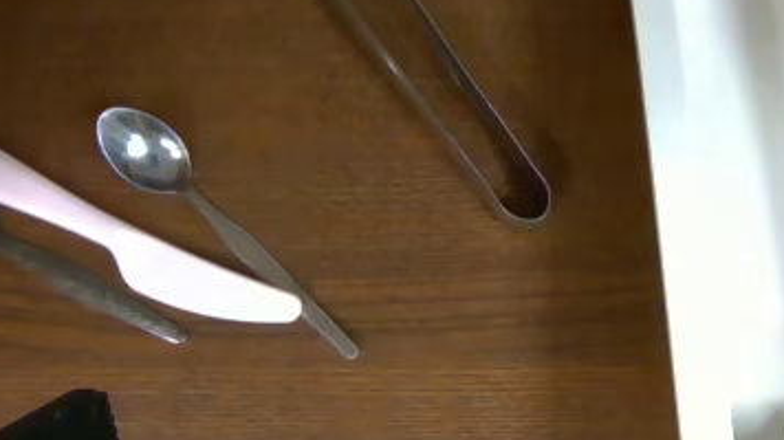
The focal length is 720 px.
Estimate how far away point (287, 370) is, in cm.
28.2
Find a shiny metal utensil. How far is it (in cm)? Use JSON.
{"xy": [525, 207], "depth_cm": 30.0}
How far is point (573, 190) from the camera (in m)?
0.302
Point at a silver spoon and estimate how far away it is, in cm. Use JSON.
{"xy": [142, 146], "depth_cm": 28.2}
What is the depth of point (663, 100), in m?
0.262
